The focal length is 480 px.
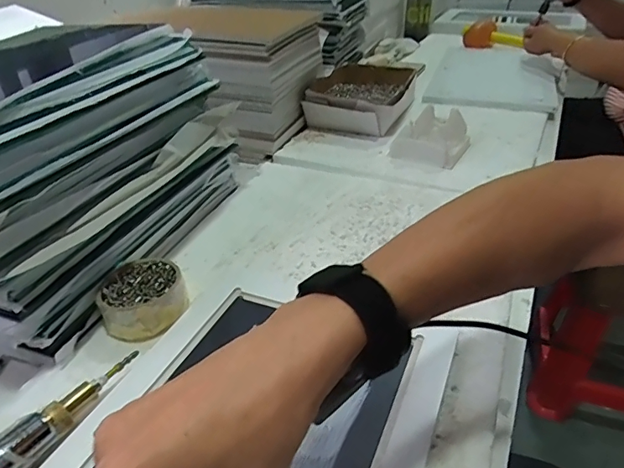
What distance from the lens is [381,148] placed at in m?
0.829

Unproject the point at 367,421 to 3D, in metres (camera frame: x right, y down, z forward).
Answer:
(0.042, 0.141, 0.358)

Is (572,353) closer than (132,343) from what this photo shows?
No

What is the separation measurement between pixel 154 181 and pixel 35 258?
0.161 m

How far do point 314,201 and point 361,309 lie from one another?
1.448 feet

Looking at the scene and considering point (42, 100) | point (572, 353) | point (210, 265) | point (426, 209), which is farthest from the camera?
point (572, 353)

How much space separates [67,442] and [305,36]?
701 millimetres

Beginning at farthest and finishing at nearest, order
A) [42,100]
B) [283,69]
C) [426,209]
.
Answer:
[283,69] → [426,209] → [42,100]

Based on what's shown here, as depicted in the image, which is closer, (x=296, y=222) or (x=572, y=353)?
(x=296, y=222)

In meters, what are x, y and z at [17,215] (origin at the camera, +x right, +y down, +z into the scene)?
(-0.250, -0.015, 0.404)

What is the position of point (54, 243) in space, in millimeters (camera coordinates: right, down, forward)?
(-240, 9, 443)

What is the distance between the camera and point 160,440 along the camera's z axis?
192 mm

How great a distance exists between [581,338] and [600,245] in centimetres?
125.4

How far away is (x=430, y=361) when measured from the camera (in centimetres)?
41.4

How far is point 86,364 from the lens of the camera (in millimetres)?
454

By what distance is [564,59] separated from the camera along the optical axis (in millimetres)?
1254

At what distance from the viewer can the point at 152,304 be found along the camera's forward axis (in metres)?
0.458

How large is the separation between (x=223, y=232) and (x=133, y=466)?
459mm

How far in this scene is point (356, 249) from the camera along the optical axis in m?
0.580

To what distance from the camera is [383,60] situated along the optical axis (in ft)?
4.599

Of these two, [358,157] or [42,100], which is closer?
[42,100]

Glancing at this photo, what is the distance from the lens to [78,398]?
392 millimetres

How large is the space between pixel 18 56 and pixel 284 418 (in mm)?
1552
